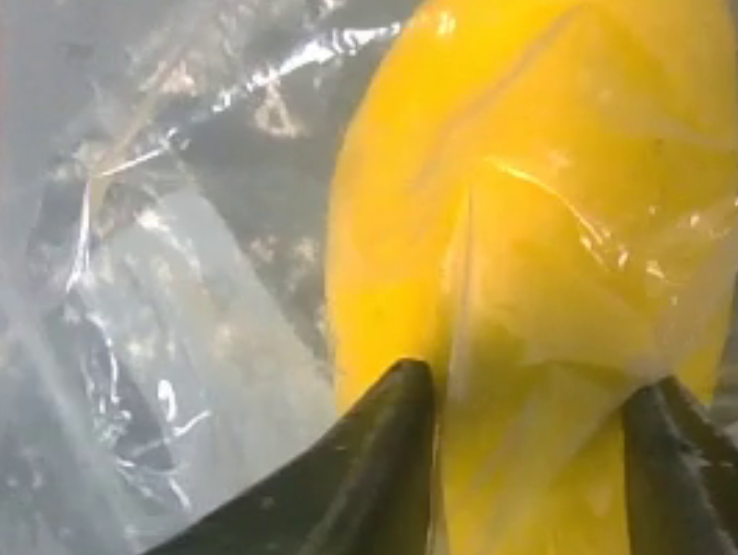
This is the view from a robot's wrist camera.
So how far is the surface at <509, 356> from the surface at <475, 62>? (Unit: inches)
1.7 inches.
i need the depth for the surface at <475, 62>
(Unit: inches)
6.0 inches.
What depth would a depth sensor at the camera report for the surface at <6, 331>? (Unit: inches)
10.7 inches.
nearer the camera? the surface at <81, 351> or the surface at <509, 356>
The surface at <509, 356>.
Calculate the distance from the surface at <6, 331> to the surface at <436, 334>. (Unit: inches)
6.0 inches.
